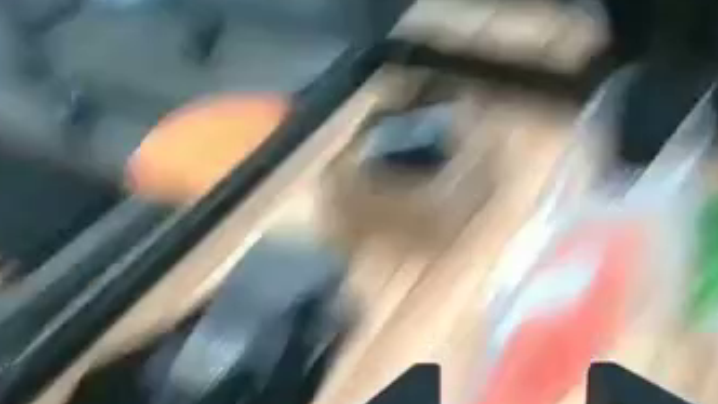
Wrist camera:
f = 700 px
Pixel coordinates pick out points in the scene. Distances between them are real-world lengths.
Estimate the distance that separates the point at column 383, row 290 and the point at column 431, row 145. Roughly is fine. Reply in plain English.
They're about 113 mm apart.

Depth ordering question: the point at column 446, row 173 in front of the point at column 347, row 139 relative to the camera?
yes

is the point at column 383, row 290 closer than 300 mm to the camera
no

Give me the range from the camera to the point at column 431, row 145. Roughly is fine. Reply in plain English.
The camera is 520 mm from the point at column 431, row 145.

